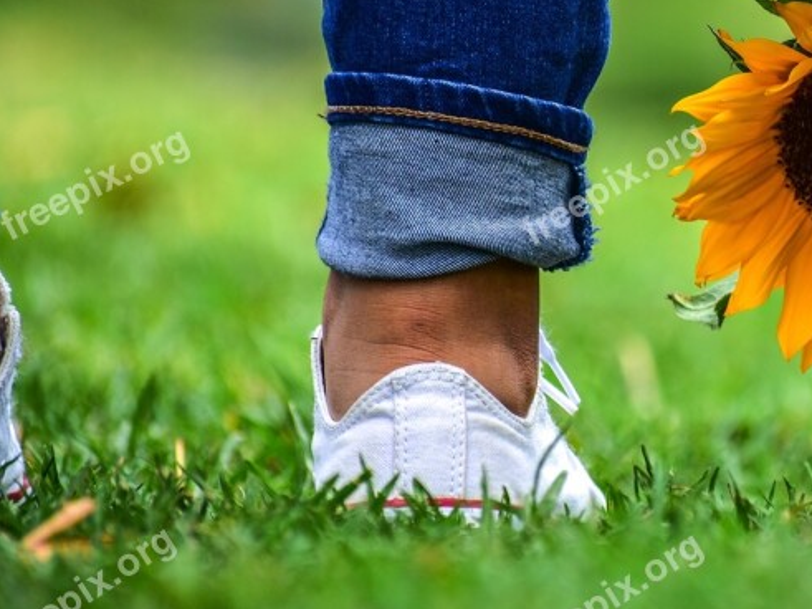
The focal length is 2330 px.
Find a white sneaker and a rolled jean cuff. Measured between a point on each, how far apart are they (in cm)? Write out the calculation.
White sneaker: pixel (448, 444), depth ≈ 81.0 cm
Rolled jean cuff: pixel (450, 194), depth ≈ 80.2 cm
Gap across the image ≈ 8.7 cm
Depth gap = 81.0 − 80.2 = 0.8 cm
Straight-line distance = √(gap across the image² + depth gap²) = √(8.7² + 0.8²) = 8.7 cm
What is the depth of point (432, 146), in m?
0.80
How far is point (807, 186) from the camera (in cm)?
81.8
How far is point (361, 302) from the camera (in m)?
0.82
